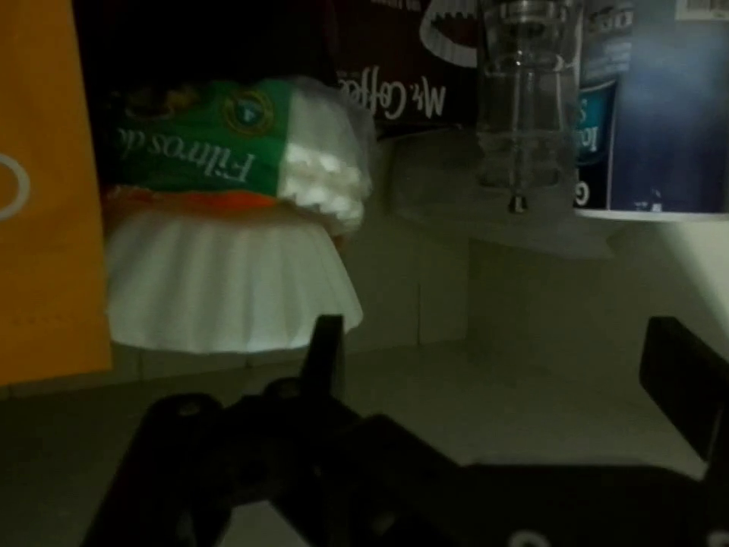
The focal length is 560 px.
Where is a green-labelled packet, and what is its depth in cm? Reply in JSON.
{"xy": [202, 137], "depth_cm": 19.0}
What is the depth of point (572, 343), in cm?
42.8
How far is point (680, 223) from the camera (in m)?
0.342
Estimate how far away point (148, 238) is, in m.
0.196
